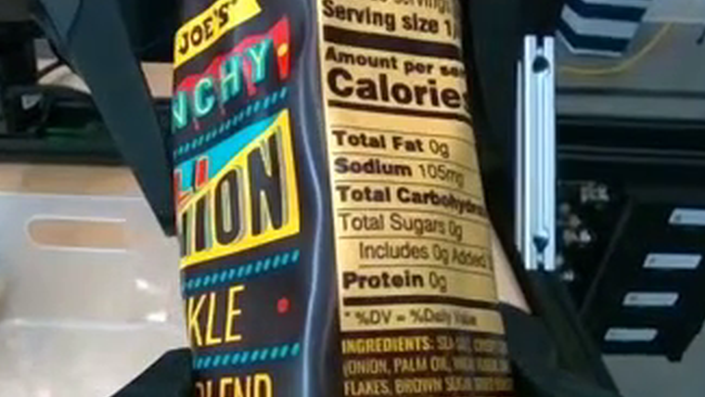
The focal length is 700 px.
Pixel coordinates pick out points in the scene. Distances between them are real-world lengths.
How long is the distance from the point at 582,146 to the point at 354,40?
0.507 m

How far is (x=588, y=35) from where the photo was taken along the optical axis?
3.038 meters

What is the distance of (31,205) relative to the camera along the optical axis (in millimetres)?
336

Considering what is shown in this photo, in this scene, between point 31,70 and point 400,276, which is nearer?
point 400,276

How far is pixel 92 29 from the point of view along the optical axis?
0.121m

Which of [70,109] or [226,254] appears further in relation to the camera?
[70,109]

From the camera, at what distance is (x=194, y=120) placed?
0.344 ft

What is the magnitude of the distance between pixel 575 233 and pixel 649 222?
54mm

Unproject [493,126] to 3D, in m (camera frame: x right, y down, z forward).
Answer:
(0.025, -0.013, 0.132)

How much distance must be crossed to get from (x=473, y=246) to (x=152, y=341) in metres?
0.303

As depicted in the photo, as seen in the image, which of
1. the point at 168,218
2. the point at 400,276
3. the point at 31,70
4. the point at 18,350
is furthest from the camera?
the point at 31,70

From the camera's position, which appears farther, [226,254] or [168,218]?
[168,218]

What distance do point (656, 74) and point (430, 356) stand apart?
10.745 feet

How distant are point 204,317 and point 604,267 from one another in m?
0.555

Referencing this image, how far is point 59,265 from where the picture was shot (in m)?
0.363

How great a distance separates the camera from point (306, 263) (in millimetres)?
89

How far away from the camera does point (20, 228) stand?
346mm

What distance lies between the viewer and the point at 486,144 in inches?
5.23

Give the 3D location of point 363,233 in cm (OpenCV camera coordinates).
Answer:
(0.1, 0.5, 9.0)

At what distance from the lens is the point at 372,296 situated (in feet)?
0.286

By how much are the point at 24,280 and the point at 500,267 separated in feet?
0.955

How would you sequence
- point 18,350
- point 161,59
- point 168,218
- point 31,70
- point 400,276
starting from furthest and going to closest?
point 161,59, point 31,70, point 18,350, point 168,218, point 400,276

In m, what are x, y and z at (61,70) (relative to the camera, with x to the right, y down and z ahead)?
(-0.245, -0.108, 0.578)
